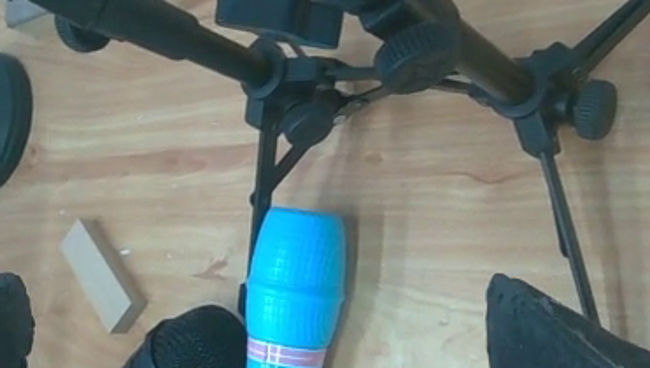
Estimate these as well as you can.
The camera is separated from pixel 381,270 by 35 cm.
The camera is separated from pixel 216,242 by 41 cm.
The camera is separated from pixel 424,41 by 19 cm.
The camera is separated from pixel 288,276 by 33 cm.
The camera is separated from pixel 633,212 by 30 cm.
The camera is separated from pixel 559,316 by 11 cm.
